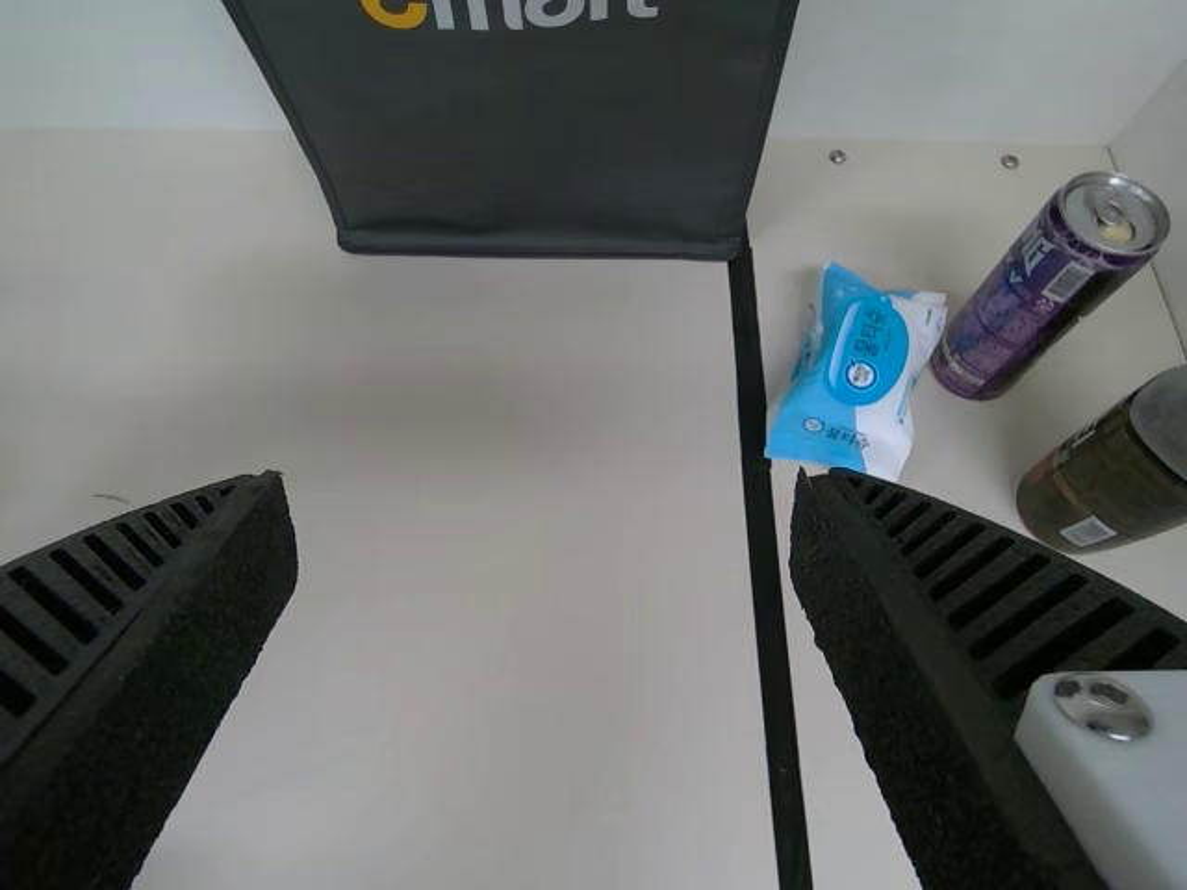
Question: Before I do anything, I need to know how wide the purple can is. Answer in a sentence.
Answer: Edge to edge, the purple can spans 55 millimeters.

Question: Estimate the distance between the camera and the black strip located at (792,861). Answer in a sentence.
Answer: The depth at the black strip located at (792,861) is 381 millimeters.

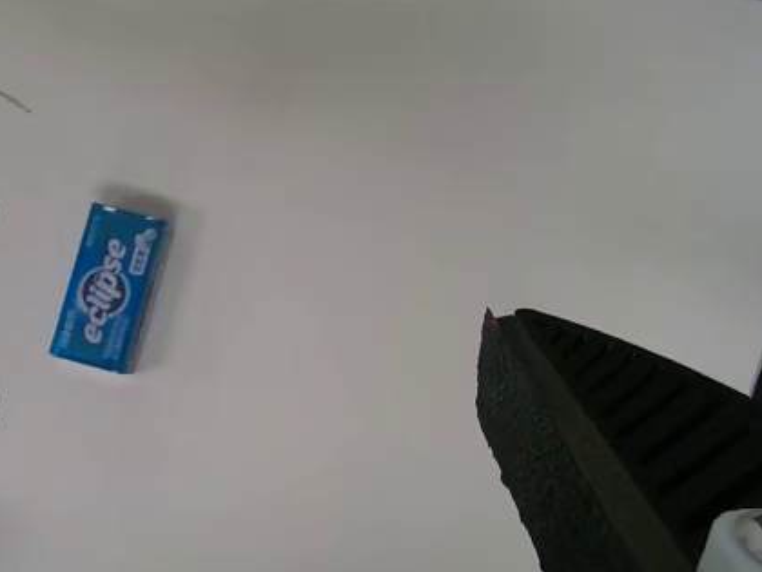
Question: Before I do anything, I need to know how wide the blue box is. Answer in a sentence.
Answer: Edge to edge, the blue box spans 39 millimeters.

Question: Estimate the distance between the camera and the blue box. Answer in a sentence.
Answer: The depth at the blue box is 342 millimeters.

